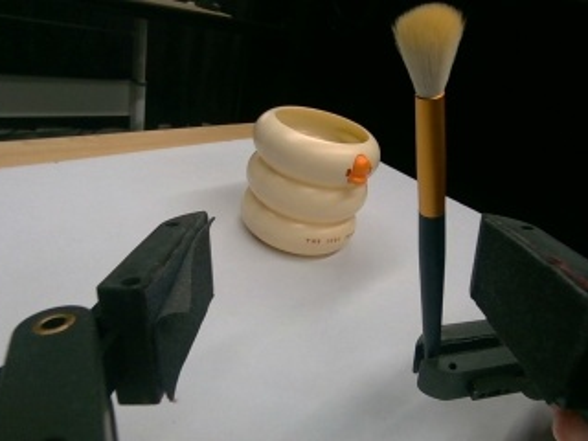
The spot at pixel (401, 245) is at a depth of 38 centimetres.
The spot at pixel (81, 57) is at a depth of 152 centimetres.
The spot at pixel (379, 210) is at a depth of 44 centimetres.
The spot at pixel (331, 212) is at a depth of 30 centimetres.
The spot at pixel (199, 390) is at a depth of 21 centimetres.
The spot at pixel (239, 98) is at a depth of 156 centimetres.
